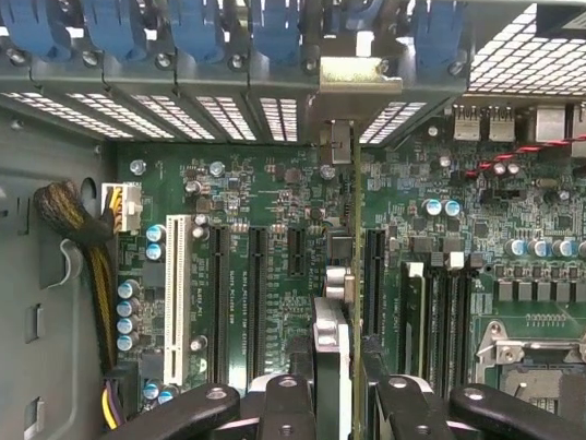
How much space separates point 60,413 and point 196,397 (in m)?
0.13

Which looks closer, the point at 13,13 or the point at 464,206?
the point at 13,13

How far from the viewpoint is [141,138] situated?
0.716ft

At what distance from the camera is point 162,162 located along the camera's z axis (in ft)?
0.75

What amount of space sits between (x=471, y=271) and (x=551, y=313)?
5.8 centimetres

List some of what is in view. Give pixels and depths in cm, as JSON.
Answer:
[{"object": "silvery bracket", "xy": [360, 88], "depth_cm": 11.9}, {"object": "blue clips", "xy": [195, 26], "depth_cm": 10.6}, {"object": "gpu", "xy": [332, 355], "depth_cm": 13.1}, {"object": "board", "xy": [276, 202], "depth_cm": 22.9}]

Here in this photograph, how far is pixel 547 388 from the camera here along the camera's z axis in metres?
0.23

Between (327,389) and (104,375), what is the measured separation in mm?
151

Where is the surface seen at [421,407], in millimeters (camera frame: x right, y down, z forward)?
(28, 41, 93)

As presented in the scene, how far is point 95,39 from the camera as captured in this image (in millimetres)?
109

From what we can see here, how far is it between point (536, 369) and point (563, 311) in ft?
0.11

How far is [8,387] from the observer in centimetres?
15.9

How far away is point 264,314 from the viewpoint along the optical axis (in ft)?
0.75

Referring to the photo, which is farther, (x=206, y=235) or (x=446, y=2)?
(x=206, y=235)

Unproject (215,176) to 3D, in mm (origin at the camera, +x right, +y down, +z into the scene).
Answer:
(-41, -23, 228)

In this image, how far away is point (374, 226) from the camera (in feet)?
0.75

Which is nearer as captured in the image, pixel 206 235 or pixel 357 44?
pixel 357 44

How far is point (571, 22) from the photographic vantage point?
92 mm
